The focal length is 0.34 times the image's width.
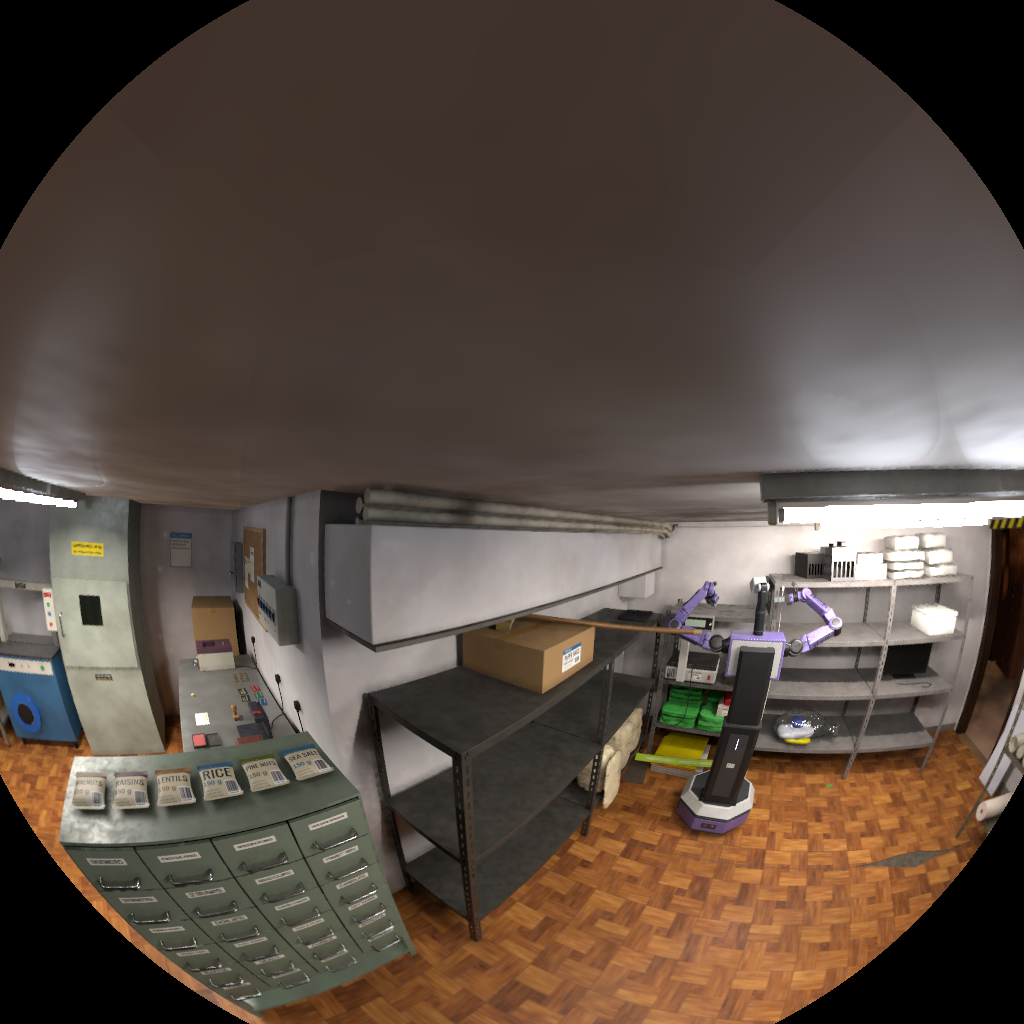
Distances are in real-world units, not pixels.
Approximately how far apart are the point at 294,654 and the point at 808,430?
164.7cm

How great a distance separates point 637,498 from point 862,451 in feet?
2.46

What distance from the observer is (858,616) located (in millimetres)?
1746

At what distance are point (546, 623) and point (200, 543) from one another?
3079 millimetres

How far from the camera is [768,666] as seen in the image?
1311 mm

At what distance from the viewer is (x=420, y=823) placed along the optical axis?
88.2 cm

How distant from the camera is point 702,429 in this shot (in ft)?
1.10

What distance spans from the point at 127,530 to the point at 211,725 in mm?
1566

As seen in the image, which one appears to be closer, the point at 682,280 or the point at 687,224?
the point at 687,224

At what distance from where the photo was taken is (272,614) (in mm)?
1036

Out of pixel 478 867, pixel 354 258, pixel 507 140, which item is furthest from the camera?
pixel 478 867

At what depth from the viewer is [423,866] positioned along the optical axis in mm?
979

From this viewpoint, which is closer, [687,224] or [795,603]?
[687,224]

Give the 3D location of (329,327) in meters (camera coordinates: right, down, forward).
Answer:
(-0.107, -0.108, 0.164)

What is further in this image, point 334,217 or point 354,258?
point 354,258

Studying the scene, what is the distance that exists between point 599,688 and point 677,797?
3.517ft

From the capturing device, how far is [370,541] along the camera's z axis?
782 millimetres

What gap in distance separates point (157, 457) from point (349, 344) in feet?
2.05

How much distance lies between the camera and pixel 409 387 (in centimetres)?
26.2

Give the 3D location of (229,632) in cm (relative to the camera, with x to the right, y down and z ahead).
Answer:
(-223.4, 95.3, 198.6)

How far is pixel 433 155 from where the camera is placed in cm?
6.6

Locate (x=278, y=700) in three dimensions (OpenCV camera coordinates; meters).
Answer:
(-1.315, 1.061, 1.440)

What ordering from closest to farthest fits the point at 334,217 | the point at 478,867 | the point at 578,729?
the point at 334,217 → the point at 478,867 → the point at 578,729
